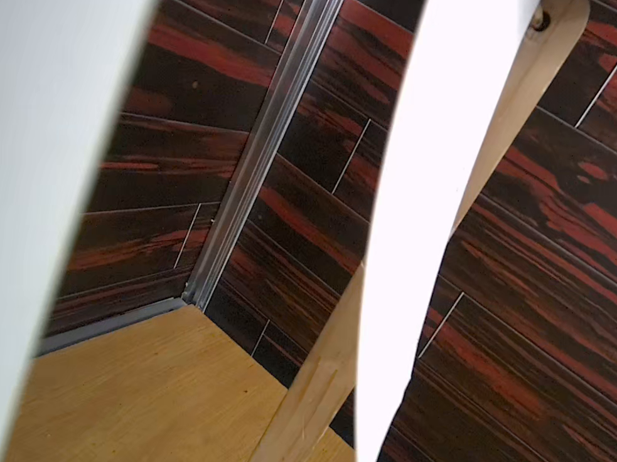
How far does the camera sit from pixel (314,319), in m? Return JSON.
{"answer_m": 0.63}

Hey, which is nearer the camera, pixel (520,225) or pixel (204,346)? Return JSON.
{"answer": "pixel (520,225)"}

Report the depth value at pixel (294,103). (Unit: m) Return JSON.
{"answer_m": 0.60}

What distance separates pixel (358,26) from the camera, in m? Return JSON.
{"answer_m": 0.55}

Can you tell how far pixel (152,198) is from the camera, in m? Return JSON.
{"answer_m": 0.54}

